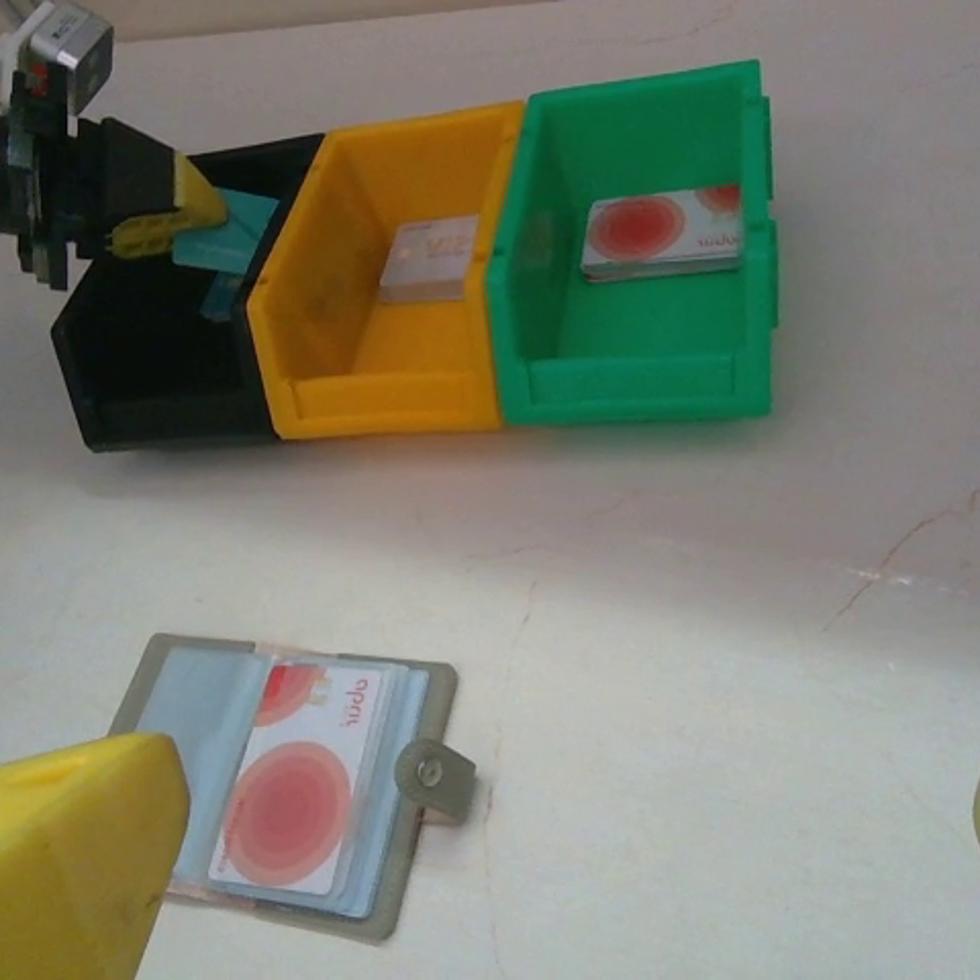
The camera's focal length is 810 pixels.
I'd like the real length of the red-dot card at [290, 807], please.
8.5 cm.
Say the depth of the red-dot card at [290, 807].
31.4 cm.
